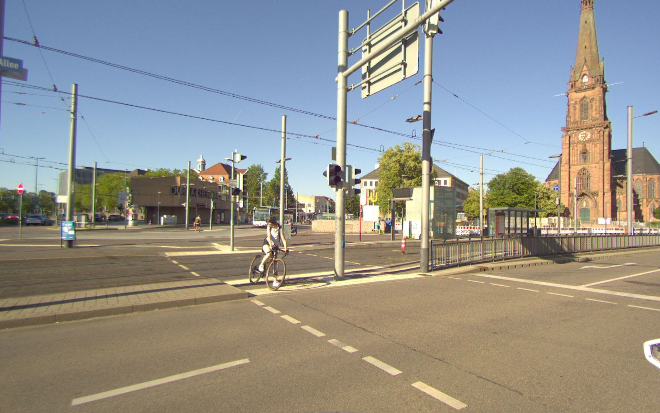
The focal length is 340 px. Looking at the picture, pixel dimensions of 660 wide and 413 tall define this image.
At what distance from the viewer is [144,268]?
34.0 ft

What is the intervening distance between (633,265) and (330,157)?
40.3 feet

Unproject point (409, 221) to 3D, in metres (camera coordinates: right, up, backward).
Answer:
(6.41, -0.98, -28.24)

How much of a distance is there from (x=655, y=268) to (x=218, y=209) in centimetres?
6761

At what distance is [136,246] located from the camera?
15.5 meters

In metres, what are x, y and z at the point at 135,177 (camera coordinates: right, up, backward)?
(-32.61, 4.97, -56.20)

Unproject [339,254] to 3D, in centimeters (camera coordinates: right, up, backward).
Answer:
(19, -118, -906)

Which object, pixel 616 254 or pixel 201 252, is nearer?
pixel 201 252

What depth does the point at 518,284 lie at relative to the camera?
26.9ft

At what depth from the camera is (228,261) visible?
39.8 ft

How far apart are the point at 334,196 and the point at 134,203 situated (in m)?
45.9

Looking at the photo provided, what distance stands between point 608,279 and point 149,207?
2536 inches

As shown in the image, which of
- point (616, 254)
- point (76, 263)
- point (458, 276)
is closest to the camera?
point (458, 276)

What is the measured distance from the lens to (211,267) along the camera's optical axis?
10878 millimetres

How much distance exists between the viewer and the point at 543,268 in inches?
441

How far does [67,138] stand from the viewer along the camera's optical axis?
53.9 ft

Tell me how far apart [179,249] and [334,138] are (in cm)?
1007

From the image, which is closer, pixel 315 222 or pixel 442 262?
pixel 442 262

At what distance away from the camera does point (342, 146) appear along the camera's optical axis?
9079 millimetres

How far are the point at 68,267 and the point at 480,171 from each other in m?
30.1

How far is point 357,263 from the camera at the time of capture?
12404 millimetres

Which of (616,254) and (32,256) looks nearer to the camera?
(32,256)

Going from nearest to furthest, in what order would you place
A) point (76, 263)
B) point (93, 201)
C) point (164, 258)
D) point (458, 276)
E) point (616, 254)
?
1. point (458, 276)
2. point (76, 263)
3. point (164, 258)
4. point (616, 254)
5. point (93, 201)
